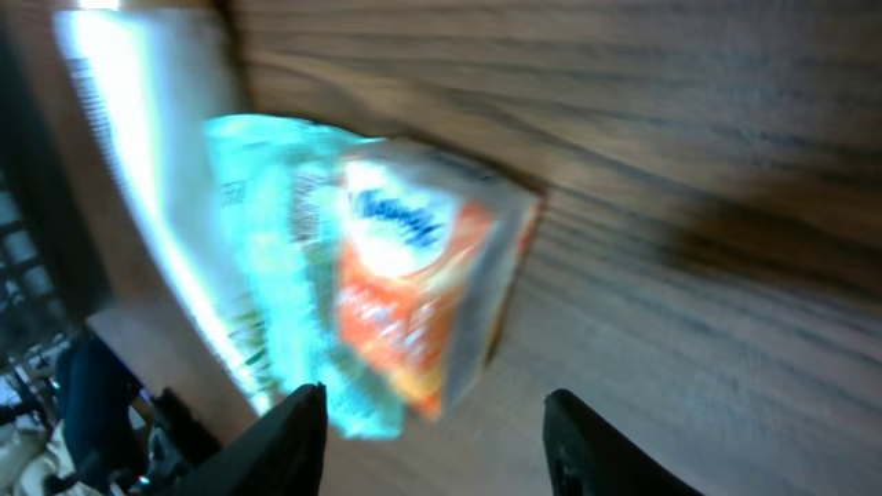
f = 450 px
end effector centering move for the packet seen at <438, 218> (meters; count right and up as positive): (0.000, 0.033)
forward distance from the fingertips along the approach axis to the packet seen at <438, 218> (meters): 0.028
